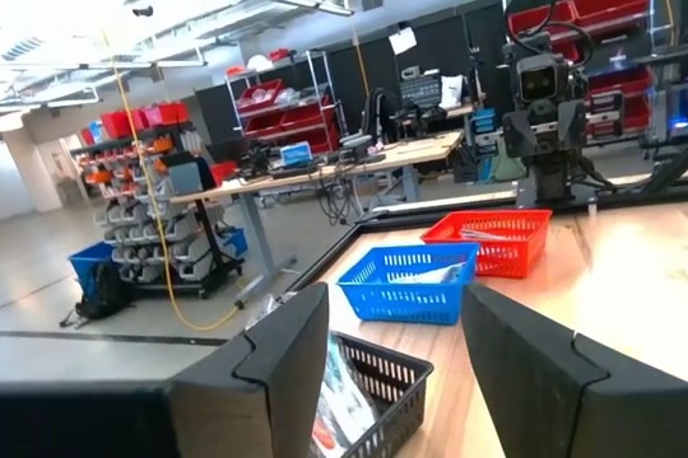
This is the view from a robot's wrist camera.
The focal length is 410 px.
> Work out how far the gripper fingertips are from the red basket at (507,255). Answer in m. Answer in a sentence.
The straight-line distance between the gripper tips and the red basket at (507,255) is 0.435 meters.
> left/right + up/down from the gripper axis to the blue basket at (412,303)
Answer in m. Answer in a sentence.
In the gripper's frame, pointing the fingers straight at the blue basket at (412,303) calls for a shift of 0.047 meters to the right and 0.177 meters down.
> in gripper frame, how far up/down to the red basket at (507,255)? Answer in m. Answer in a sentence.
For the arm to point straight at the red basket at (507,255), its up/down shift in the gripper's frame is 0.144 meters down.
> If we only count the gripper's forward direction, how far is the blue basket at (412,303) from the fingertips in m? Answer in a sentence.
The approach depth from the fingertips to the blue basket at (412,303) is about 0.312 meters.
